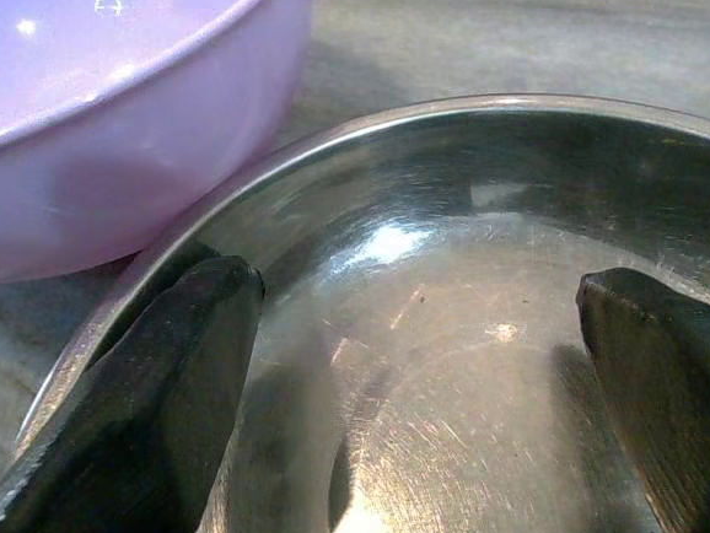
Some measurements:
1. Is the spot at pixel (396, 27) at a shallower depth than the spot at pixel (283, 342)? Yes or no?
No.
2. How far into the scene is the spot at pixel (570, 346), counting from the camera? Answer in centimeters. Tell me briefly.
The range from the camera to the spot at pixel (570, 346) is 11.2 cm.
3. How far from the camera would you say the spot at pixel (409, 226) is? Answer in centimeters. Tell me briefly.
In camera coordinates, the spot at pixel (409, 226) has a depth of 12.4 cm.
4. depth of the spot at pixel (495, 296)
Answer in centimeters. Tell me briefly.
In this image, the depth of the spot at pixel (495, 296) is roughly 11.9 cm.
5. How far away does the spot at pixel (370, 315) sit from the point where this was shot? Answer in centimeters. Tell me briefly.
The spot at pixel (370, 315) is at a depth of 11.9 cm.
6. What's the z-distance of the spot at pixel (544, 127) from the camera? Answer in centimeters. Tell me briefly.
The spot at pixel (544, 127) sits 11.0 cm from the camera.
